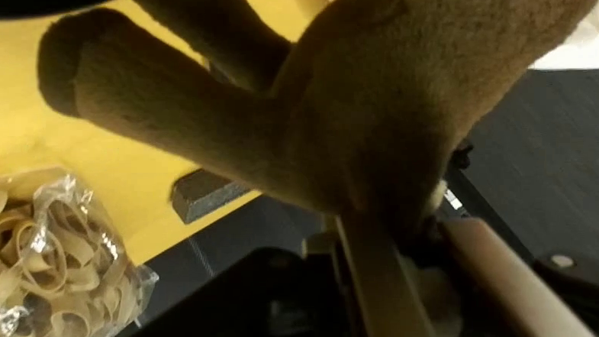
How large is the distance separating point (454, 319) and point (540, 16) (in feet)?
0.21

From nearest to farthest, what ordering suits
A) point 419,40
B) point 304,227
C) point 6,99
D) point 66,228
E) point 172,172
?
point 419,40 → point 6,99 → point 66,228 → point 172,172 → point 304,227

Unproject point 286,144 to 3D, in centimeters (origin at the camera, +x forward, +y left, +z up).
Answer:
(12.9, 0.3, 0.6)

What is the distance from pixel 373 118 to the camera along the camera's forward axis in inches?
4.79

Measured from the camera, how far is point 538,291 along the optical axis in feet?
0.34

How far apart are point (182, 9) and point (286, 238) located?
2.568ft

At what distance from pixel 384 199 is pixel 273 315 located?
0.04 meters

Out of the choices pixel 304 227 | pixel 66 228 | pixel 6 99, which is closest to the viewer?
pixel 6 99

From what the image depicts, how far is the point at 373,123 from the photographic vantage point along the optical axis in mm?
122

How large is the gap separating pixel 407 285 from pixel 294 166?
39 millimetres

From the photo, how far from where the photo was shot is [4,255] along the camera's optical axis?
14.40 inches

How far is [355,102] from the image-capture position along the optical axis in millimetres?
121

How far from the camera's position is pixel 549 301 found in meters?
0.10

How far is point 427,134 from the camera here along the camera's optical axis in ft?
0.40

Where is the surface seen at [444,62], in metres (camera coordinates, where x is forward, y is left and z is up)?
(0.115, -0.030, 0.022)

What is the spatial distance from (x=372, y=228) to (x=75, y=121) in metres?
0.29

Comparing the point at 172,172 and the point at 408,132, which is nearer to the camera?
the point at 408,132

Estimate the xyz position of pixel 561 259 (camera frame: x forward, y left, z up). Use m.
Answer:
(0.126, -0.058, -0.020)

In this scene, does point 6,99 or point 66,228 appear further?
point 66,228

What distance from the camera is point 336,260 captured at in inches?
4.77

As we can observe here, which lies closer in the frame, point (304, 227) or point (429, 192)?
point (429, 192)

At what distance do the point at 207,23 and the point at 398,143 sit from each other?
63 millimetres

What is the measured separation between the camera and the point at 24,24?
268 millimetres
